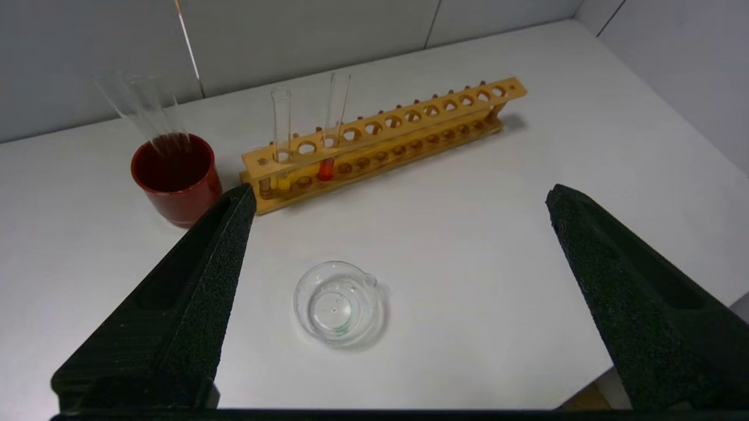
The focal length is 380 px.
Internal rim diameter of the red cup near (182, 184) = 7.3 centimeters
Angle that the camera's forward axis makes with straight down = 31 deg
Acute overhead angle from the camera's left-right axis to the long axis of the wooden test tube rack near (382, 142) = 28 deg
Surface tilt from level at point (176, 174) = 70 deg
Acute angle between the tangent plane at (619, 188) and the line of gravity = 90 deg
